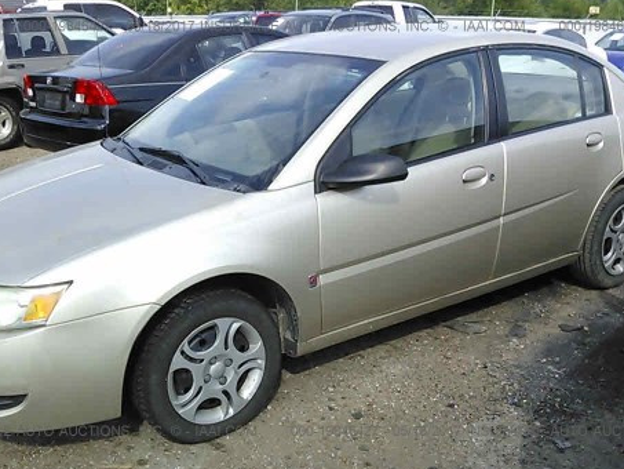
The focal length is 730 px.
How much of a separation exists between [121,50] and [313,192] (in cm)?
533

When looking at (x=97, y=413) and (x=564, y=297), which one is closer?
(x=97, y=413)

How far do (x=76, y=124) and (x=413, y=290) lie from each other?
4.69 metres

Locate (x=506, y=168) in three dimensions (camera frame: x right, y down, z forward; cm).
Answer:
(103, -35, 396)

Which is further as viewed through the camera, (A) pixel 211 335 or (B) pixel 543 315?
(B) pixel 543 315

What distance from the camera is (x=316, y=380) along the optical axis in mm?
3740

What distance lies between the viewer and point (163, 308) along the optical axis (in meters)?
2.95

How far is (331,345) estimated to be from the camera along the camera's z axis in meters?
3.67

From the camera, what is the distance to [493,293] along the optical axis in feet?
16.0

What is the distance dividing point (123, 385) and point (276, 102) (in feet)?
5.49

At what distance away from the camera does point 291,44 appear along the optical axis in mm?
4307

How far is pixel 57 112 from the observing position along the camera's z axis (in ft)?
24.3

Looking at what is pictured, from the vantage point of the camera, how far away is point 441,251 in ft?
12.4

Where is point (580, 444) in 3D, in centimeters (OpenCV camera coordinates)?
(119, 93, 325)

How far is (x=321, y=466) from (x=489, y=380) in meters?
1.17

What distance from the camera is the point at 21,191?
3495 millimetres

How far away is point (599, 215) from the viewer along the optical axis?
460 centimetres

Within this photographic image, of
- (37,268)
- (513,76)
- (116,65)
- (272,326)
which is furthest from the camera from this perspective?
(116,65)

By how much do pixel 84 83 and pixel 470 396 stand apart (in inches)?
203

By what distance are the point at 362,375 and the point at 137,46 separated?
5386mm

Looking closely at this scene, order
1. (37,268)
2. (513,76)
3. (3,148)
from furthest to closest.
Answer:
1. (3,148)
2. (513,76)
3. (37,268)

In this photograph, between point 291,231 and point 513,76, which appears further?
point 513,76

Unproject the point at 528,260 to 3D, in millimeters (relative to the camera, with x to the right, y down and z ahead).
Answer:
(1257, 150, 4305)
